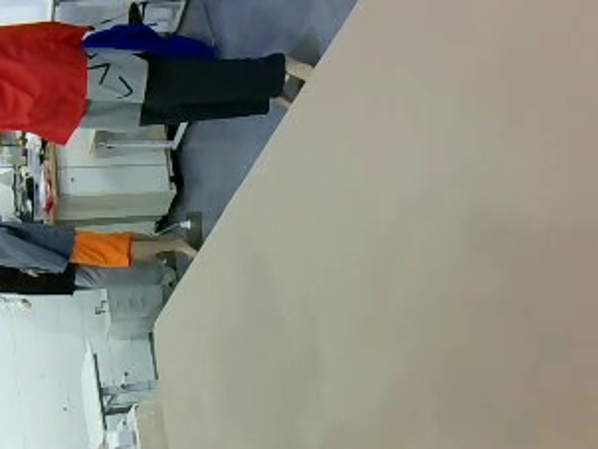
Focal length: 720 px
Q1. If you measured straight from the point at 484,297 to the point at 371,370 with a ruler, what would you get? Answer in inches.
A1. 6.1 inches.

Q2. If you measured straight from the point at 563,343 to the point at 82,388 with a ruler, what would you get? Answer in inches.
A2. 212.7 inches.

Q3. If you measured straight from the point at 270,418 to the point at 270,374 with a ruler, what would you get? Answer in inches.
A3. 1.9 inches.

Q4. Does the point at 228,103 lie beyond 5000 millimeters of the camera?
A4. No.

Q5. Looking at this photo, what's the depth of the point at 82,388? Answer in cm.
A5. 528.7 centimeters.

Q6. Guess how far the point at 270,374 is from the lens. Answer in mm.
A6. 728 millimeters.

